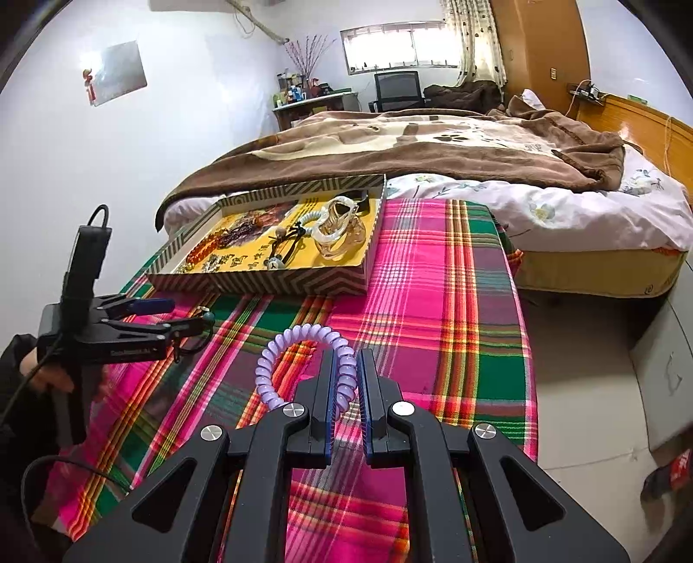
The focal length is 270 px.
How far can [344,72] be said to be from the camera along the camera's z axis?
79.82 inches

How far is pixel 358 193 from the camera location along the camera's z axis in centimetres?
39.0

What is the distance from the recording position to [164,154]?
1.21 metres

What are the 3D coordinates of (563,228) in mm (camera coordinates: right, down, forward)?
(470, -132, 414)

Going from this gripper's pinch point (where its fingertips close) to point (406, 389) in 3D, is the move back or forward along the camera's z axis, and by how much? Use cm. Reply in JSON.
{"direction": "forward", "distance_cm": 4.0}

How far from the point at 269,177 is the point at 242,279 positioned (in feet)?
1.89

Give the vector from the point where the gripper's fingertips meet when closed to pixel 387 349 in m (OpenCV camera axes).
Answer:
(0.032, 0.008, 0.067)

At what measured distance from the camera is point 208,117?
4.750 ft

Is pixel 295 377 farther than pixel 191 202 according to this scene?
No

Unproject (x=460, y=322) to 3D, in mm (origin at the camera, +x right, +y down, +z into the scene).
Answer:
(94, 26, 200)

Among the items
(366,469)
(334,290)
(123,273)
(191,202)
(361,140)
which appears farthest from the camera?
(123,273)

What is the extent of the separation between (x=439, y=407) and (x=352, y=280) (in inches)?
5.02

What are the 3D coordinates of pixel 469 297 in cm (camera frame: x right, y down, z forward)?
(11.1, 0.6, 21.7)

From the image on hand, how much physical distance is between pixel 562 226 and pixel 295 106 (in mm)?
2594

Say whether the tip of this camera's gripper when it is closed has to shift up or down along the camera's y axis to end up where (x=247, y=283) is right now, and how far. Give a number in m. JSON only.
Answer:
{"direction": "up", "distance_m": 0.044}

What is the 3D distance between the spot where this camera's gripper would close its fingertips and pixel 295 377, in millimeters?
79

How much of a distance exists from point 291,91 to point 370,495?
2.90 m

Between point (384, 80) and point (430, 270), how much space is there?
2623mm

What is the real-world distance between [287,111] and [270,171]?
200.5 cm

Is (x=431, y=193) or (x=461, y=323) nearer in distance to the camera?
(x=461, y=323)

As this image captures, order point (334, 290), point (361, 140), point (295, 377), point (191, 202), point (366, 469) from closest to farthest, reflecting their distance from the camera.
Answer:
1. point (366, 469)
2. point (295, 377)
3. point (334, 290)
4. point (191, 202)
5. point (361, 140)

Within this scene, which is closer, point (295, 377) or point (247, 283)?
point (295, 377)

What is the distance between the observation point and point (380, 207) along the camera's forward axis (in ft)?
0.98

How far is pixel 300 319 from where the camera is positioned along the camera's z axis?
23.7 cm

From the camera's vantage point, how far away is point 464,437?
6.5 centimetres

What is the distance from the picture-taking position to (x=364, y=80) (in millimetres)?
2047

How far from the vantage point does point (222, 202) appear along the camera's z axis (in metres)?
0.47
